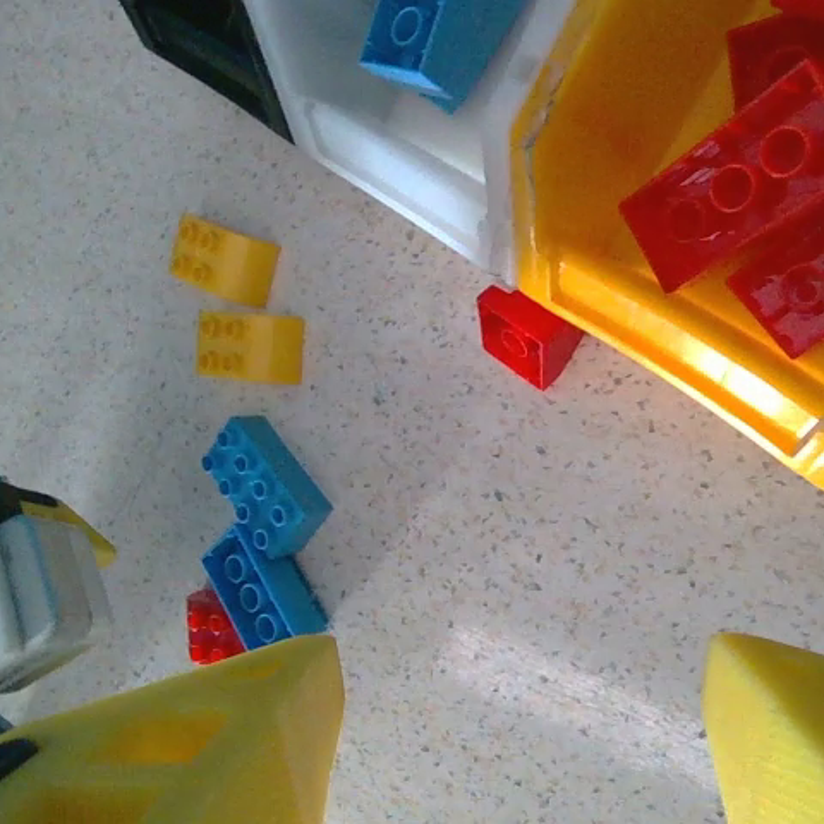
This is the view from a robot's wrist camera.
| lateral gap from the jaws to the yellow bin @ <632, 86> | right: 32 millimetres |
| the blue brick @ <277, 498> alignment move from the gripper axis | left: 108 millimetres, then down: 95 millimetres |
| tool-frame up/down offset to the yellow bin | up: 73 millimetres |
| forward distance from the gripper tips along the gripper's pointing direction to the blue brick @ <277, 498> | 188 millimetres |
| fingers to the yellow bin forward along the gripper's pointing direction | 144 millimetres |
